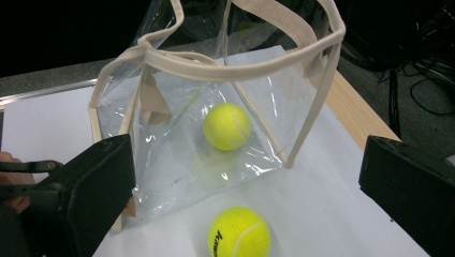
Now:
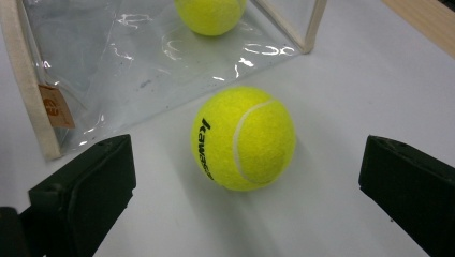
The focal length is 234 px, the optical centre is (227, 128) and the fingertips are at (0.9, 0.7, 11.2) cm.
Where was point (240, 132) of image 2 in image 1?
[238, 246]
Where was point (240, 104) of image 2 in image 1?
[240, 226]
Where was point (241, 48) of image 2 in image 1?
[245, 161]
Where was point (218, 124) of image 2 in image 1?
[226, 238]
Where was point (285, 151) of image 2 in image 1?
[263, 255]
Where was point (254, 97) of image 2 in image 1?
[248, 222]
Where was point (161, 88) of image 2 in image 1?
[188, 185]
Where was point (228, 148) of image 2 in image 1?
[231, 253]
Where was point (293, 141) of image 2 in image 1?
[267, 249]
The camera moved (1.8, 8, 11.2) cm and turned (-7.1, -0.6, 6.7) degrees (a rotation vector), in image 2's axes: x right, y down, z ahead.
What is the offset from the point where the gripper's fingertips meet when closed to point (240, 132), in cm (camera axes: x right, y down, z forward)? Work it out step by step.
Same point in image 1: (238, 246)
Lens distortion: small
With the camera's turn undone = (238, 246) rotated by (7.1, 0.6, -6.7) degrees = (251, 210)
Disparity in y = 210 − 132 = 78 px
Pixels from centre = 210 − 128 = 82 px
Depth = (focal length × move down − pixels from centre × move ahead) / disparity = (234 × 8 − 82 × 11.2) / 78 = (1872 − 918.4) / 78 = 953.6 / 78 = 12.2 cm
Right of the camera = (x − centre x) × depth / focal length = (240 − 227) × 12.2 / 234 = 0.7 cm
Down from the camera = (y − centre y) × depth / focal length = (132 − 128) × 12.2 / 234 = 0.2 cm
From the fingertips = (right, down, depth) − fingertips = (0.7, 0.2, 12.2) − (0.9, 0.7, 11.2) = (-0.2, -0.5, 1.0) cm
Would closing now pinch that exact spot? maybe
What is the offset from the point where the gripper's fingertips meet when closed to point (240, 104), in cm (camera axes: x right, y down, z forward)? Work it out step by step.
Same point in image 1: (240, 226)
Lens distortion: small
With the camera's turn undone = (240, 226) rotated by (7.1, 0.6, -6.7) degrees = (251, 191)
Disparity in y = 191 − 104 = 87 px
Pixels from centre = 191 − 128 = 63 px
Depth = (focal length × move down − pixels from centre × move ahead) / disparity = (234 × 8 − 63 × 11.2) / 87 = (1872 − 705.6) / 87 = 1166.4 / 87 = 13.4 cm
Right of the camera = (x − centre x) × depth / focal length = (240 − 227) × 13.4 / 234 = 0.7 cm
Down from the camera = (y − centre y) × depth / focal length = (104 − 128) × 13.4 / 234 = -1.4 cm
From the fingertips = (right, down, depth) − fingertips = (0.7, -1.4, 13.4) − (0.9, 0.7, 11.2) = (-0.2, -2.1, 2.2) cm
Would closing now pinch that exact spot? no
